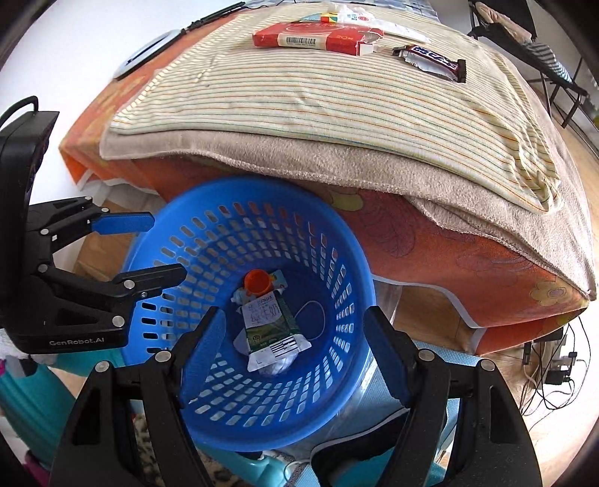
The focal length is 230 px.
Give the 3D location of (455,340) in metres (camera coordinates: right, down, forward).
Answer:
(0.309, 0.176, 0.339)

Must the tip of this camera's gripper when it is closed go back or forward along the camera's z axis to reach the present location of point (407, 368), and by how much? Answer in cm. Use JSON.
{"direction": "back", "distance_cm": 6.3}

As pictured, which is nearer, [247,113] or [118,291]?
[118,291]

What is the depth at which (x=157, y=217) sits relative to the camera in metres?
0.21

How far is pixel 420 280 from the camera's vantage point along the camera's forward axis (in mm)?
248

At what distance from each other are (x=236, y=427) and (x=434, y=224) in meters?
0.23

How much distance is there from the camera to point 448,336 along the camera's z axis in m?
0.34

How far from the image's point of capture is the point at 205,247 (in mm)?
290

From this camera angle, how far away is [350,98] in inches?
6.01

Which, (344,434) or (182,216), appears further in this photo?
(344,434)

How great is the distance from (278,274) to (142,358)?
277 mm

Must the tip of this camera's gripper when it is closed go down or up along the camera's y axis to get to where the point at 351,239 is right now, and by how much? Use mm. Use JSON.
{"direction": "up", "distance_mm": 44}

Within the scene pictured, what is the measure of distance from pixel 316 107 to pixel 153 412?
0.20 meters

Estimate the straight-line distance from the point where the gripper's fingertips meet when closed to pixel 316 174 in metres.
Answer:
0.08

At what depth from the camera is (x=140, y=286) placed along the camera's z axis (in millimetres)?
115

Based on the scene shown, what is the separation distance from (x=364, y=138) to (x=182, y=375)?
0.522 feet

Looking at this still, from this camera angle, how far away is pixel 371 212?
165mm

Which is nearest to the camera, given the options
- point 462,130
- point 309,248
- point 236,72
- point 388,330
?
point 388,330

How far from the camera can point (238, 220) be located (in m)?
0.27

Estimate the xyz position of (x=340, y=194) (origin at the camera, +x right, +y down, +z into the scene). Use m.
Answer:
(0.033, -0.040, 0.164)

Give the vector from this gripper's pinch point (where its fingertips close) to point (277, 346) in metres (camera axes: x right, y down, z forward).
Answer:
(-0.026, 0.100, 0.173)

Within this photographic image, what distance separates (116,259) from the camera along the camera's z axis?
1.742ft

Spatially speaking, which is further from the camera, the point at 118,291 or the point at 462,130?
the point at 462,130

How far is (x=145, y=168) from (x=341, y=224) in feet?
0.89

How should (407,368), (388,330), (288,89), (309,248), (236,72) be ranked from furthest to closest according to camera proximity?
(309,248)
(236,72)
(288,89)
(388,330)
(407,368)

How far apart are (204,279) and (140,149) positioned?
0.21m

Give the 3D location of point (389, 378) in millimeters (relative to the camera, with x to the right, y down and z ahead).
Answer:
(38, 52, 76)
